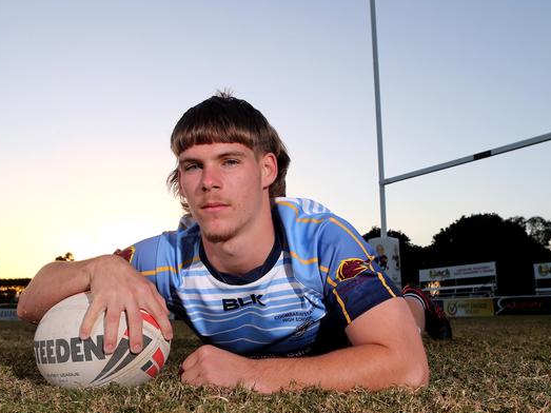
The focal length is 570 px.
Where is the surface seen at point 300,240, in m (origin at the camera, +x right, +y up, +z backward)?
(0.13, -0.17, -2.89)

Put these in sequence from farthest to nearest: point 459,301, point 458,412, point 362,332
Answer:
1. point 459,301
2. point 362,332
3. point 458,412

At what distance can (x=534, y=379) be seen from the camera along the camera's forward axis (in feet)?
10.2

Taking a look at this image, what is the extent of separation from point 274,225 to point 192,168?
0.55 metres

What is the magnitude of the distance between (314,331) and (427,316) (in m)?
2.62

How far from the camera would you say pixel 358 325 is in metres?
2.51

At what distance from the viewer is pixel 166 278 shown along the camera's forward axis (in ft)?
10.3

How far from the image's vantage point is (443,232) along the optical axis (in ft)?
232

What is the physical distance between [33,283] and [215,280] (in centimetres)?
96

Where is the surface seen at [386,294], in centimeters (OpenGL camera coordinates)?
(49, -39, -255)

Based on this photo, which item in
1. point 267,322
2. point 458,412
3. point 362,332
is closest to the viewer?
point 458,412

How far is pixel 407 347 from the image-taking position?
96.5 inches

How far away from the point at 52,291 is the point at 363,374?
156 cm

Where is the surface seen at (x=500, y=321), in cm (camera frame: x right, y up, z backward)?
(582, -298, -1495)

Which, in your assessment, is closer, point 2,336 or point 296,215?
point 296,215

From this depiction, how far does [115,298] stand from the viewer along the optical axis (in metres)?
2.45

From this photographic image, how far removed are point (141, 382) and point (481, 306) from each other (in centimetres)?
2209

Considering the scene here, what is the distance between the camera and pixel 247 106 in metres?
3.02

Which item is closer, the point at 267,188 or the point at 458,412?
the point at 458,412

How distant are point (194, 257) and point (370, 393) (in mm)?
1231

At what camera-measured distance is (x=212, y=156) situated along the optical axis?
8.98 feet

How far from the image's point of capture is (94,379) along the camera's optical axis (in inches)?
97.2
